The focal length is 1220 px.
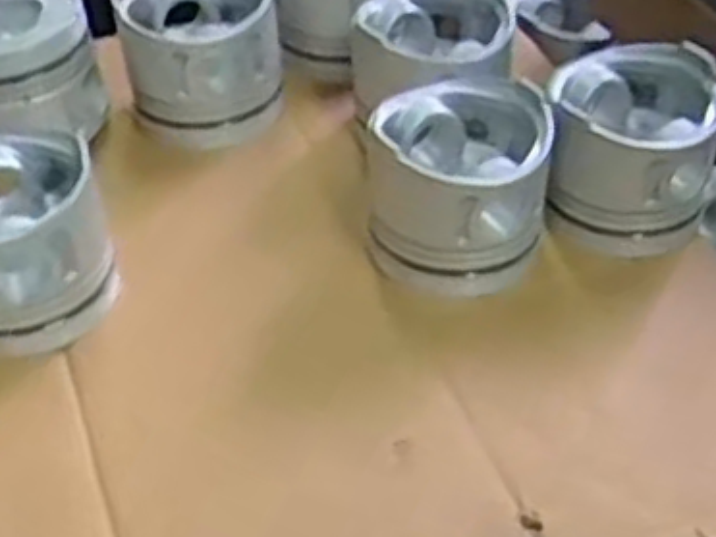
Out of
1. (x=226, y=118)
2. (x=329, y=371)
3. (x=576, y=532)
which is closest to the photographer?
(x=576, y=532)

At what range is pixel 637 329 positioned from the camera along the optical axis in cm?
69.5

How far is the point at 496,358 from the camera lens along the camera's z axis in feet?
2.22

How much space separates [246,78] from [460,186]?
0.21 metres

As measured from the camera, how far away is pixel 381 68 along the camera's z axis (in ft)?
2.76

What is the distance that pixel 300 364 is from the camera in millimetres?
673

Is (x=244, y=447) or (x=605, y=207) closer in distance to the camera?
(x=244, y=447)

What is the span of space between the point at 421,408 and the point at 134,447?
5.87 inches

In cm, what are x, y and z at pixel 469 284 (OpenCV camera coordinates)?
(6.4, 0.9, 70.0)

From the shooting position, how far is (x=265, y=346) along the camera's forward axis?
68.9cm

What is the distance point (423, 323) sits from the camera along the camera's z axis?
0.69m

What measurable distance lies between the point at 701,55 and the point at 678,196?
8.7 cm

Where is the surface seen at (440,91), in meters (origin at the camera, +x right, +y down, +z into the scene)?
(0.049, -0.104, 0.721)

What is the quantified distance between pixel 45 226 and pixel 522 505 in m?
0.28

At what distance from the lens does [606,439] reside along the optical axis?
630mm

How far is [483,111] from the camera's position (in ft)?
2.38

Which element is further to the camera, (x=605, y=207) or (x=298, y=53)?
(x=298, y=53)

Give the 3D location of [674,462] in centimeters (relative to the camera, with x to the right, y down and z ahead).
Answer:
(16.1, 9.9, 61.6)

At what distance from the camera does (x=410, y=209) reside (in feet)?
2.20

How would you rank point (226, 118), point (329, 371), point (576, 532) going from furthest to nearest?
point (226, 118), point (329, 371), point (576, 532)

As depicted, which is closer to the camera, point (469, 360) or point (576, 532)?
point (576, 532)

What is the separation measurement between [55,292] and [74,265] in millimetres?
20

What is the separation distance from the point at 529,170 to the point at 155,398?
0.778 feet
